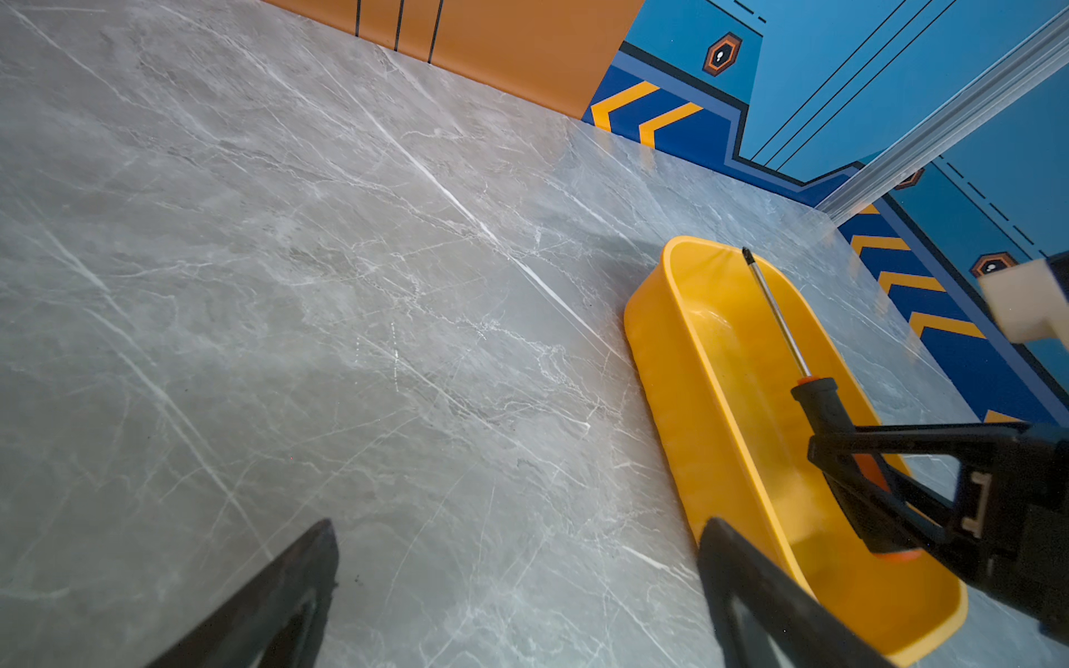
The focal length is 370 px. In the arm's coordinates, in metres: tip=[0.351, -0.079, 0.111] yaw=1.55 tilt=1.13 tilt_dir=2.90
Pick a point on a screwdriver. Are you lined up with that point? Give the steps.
Screwdriver: at (778, 315)
Where the gripper would land if lowered straight down: (434, 575)
Gap right in the picture ≈ 0.248 m
Gap up in the picture ≈ 0.169 m
Picture right, in the arm's axes = (cos(yaw), sin(yaw)) = (cos(1.55), sin(1.55)) = (0.021, 1.000)
Picture up, in the arm's axes = (-sin(yaw), cos(yaw)) = (-1.000, 0.021)
Move = gap right · picture right + gap up · picture up = 0.248 · (0.021, 1.000) + 0.169 · (-1.000, 0.021) = (-0.164, 0.252) m
Target = tip + move = (0.351, -0.079) + (-0.164, 0.252) = (0.187, 0.173) m
Distance to move = √((-0.164)² + 0.252²) = 0.301 m
Lined up (within 0.02 m)? 0.301 ≥ 0.02, so no
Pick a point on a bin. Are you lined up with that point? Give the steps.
Bin: at (666, 376)
Where the gripper would land if lowered straight down: (434, 575)
Gap right in the picture ≈ 0.133 m
Gap up in the picture ≈ 0.105 m
Picture right, in the arm's axes = (cos(yaw), sin(yaw)) = (cos(1.55), sin(1.55)) = (0.021, 1.000)
Picture up, in the arm's axes = (-sin(yaw), cos(yaw)) = (-1.000, 0.021)
Move = gap right · picture right + gap up · picture up = 0.133 · (0.021, 1.000) + 0.105 · (-1.000, 0.021) = (-0.102, 0.135) m
Target = tip + move = (0.351, -0.079) + (-0.102, 0.135) = (0.249, 0.056) m
Distance to move = √((-0.102)² + 0.135²) = 0.169 m
Lined up (within 0.02 m)? 0.169 ≥ 0.02, so no
